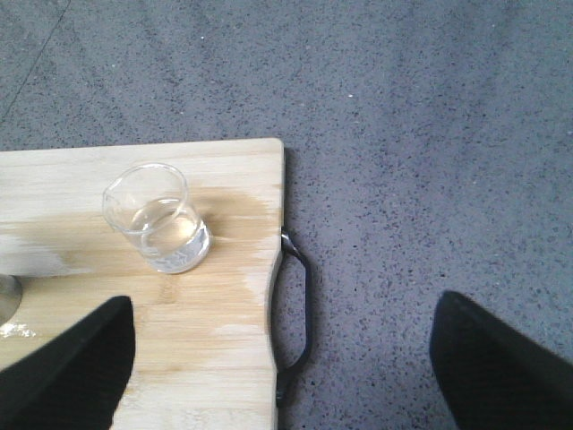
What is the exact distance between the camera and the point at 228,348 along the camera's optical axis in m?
0.26

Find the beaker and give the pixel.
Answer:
(158, 218)

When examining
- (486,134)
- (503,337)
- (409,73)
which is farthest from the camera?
(409,73)

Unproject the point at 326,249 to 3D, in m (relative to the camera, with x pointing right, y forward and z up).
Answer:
(0.026, 0.307, -0.031)

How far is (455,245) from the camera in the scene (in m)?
0.30

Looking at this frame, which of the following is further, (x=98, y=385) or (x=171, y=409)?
(x=171, y=409)

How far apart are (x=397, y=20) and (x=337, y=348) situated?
33.9 cm

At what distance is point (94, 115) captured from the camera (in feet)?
1.35

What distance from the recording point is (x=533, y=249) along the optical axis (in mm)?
292

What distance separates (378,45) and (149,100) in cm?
22.6

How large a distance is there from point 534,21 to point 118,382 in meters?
0.47

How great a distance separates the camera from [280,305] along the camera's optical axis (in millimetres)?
287

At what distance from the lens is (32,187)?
34.3cm

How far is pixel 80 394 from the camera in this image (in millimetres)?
86

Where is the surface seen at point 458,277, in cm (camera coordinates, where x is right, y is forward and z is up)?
(11.0, 28.6, -4.6)

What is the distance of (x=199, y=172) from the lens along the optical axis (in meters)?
0.34

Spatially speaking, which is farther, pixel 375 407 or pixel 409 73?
pixel 409 73

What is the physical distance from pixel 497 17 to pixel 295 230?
30.7 centimetres
